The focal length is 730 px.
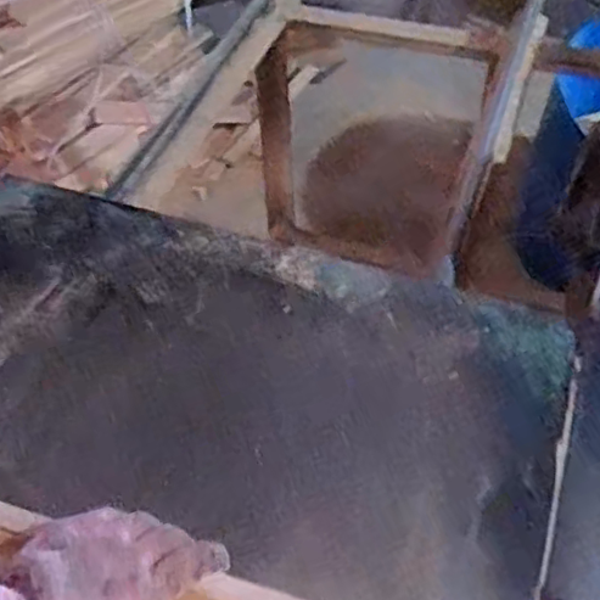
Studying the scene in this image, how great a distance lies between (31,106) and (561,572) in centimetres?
138.0

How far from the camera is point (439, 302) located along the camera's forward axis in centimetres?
68.0

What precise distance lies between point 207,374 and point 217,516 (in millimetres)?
128

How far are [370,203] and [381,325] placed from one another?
132.6 centimetres

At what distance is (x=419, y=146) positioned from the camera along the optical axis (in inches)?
75.77

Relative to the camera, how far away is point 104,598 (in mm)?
446

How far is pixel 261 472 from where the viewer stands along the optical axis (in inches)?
23.28

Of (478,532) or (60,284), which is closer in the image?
(478,532)

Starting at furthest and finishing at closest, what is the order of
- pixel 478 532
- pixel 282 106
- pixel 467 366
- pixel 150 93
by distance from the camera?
pixel 150 93 → pixel 282 106 → pixel 467 366 → pixel 478 532

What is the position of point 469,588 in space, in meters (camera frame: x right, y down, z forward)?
(0.118, 0.202, 0.530)

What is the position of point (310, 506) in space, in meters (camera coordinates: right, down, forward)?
(0.008, 0.160, 0.575)

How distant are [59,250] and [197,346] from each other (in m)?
0.182

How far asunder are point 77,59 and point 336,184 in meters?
0.731

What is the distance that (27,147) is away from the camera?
158.4cm

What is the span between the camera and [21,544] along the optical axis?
493mm

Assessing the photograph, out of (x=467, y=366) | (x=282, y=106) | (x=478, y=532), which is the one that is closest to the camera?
(x=478, y=532)

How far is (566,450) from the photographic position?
0.591 metres

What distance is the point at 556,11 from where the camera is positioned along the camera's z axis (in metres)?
2.181

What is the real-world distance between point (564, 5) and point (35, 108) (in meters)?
1.528

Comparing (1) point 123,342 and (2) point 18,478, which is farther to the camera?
(1) point 123,342

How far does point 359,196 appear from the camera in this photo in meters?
1.955

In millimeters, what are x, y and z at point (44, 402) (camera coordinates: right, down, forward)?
(-224, 89, 635)

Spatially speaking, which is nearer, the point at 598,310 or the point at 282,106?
the point at 598,310
